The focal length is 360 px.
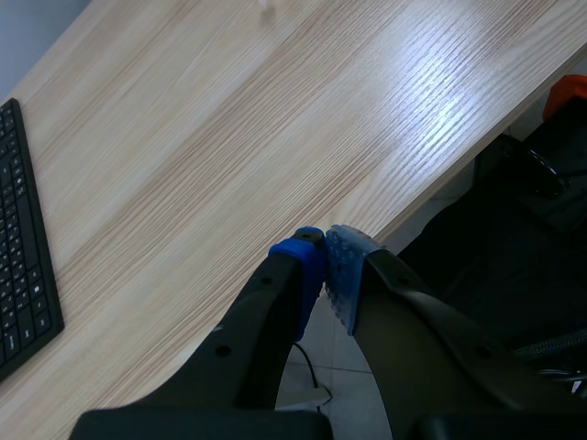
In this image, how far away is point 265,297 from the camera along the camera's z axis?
8.3cm

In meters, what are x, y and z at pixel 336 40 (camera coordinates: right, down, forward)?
(0.034, -0.159, 0.305)

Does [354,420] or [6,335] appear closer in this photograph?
[6,335]

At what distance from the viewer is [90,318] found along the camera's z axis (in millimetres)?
329

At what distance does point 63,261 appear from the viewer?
0.373 metres

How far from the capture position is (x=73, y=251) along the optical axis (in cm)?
37.2

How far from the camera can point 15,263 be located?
38.7cm

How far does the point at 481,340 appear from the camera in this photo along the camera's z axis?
6.8 centimetres

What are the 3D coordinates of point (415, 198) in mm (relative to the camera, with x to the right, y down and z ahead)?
(77, -19, 233)

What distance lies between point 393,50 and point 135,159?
0.271 metres

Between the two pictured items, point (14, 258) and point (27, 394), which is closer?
point (27, 394)

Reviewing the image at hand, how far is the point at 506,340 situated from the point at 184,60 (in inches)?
18.09

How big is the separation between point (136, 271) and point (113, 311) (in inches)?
1.58

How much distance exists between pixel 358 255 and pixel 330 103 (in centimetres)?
21.5

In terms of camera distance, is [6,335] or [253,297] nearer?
[253,297]

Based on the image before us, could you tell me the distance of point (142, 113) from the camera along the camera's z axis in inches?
15.64

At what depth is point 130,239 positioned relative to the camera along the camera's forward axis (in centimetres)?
33.9
